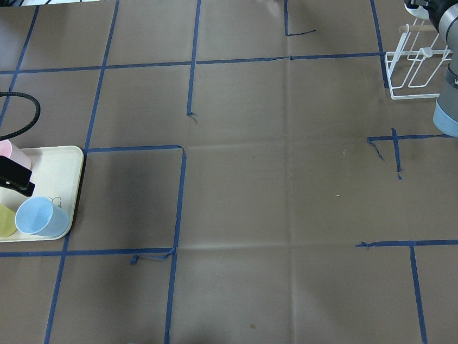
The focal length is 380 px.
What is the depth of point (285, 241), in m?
0.79
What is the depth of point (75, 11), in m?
1.09
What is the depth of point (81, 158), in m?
0.89
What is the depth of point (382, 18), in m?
1.02
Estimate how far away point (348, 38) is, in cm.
99.9
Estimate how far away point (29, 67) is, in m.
1.02
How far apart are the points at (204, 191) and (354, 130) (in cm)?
37.1
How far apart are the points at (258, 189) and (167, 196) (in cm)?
20.3
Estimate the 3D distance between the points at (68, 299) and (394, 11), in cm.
103.5
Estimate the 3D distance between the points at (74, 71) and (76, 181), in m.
0.32
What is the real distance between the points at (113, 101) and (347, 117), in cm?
58.5
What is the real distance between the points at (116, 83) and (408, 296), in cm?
85.1
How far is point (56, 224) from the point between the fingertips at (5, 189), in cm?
18.5
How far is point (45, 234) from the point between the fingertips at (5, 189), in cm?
21.7
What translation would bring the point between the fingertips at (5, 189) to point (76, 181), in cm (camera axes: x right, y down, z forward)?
-2.0, 0.8, 25.4
